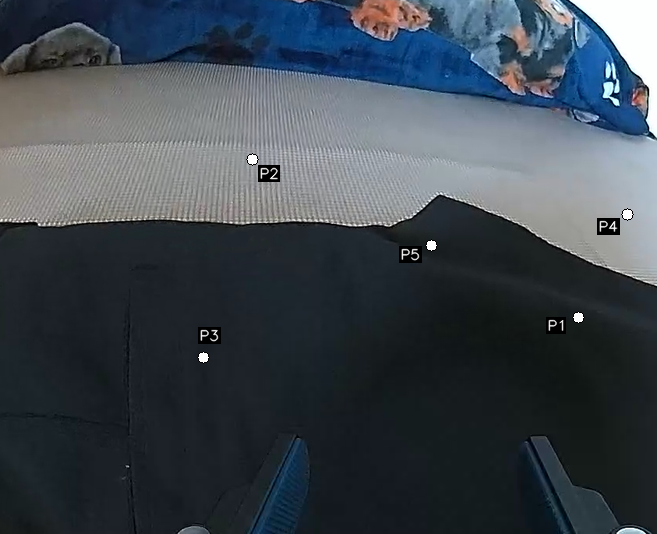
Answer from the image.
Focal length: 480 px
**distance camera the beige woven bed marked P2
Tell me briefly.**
33.5 centimeters.

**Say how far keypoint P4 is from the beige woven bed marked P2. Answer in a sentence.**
I'd say 35.3 centimeters.

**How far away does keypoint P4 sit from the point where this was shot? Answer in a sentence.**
The depth is 40.5 centimeters.

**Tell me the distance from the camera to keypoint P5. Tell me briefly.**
Roughly 26.2 centimeters from the viewpoint.

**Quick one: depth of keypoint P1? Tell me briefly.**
Somewhere near 22.8 centimeters.

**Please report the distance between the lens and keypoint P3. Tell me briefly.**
Around 17.3 centimeters.

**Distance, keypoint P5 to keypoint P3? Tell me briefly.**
Just about 14.4 centimeters.

